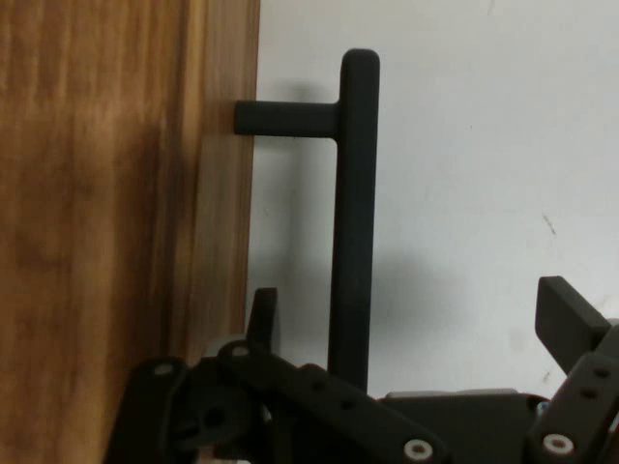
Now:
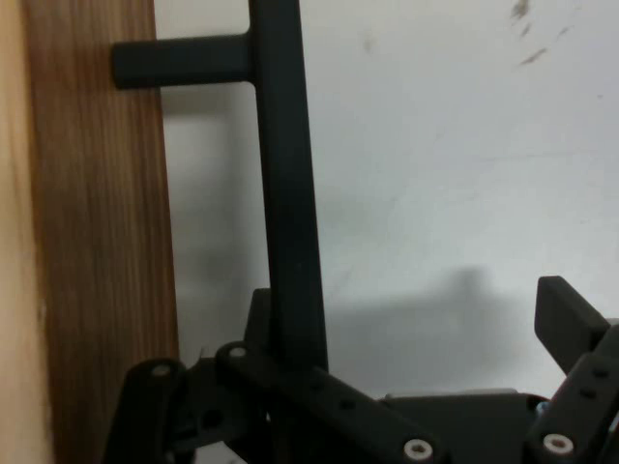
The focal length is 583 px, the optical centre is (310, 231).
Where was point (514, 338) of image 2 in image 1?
out of view
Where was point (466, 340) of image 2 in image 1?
out of view
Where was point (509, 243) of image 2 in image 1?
out of view
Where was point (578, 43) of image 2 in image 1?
out of view
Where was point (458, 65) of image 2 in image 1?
out of view
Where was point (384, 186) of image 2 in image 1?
out of view
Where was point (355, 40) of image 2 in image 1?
out of view
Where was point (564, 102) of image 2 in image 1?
out of view
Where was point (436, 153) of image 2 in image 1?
out of view
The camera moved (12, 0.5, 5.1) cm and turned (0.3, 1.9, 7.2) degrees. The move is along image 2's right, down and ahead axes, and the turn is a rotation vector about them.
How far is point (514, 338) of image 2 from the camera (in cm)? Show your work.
Match in image 1: out of view, so can't triangulate
Depth by eye ≈ 24.4 cm
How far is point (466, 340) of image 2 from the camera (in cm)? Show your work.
Match in image 1: out of view, so can't triangulate
Depth by eye ≈ 24.4 cm
